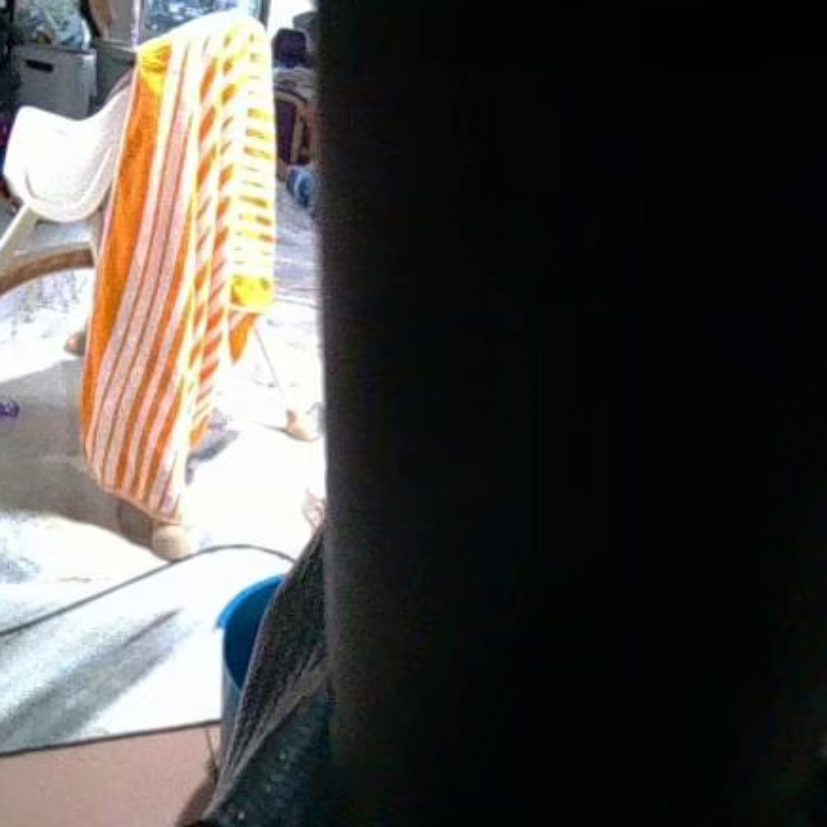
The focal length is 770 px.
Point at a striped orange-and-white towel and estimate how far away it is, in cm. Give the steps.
Pixel: (186, 241)
Edge pixels: (155, 515), (218, 13)
Size in pixels = √((218 - 155)² + (515 - 13)²) = 506 px
True size ≈ 79.4 cm
Distance from the camera = focal length · true size / size in pixels = 770 · 79.4 / 506 = 120.8 cm
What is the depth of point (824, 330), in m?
0.05
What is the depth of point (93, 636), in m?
1.11
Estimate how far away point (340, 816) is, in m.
0.07
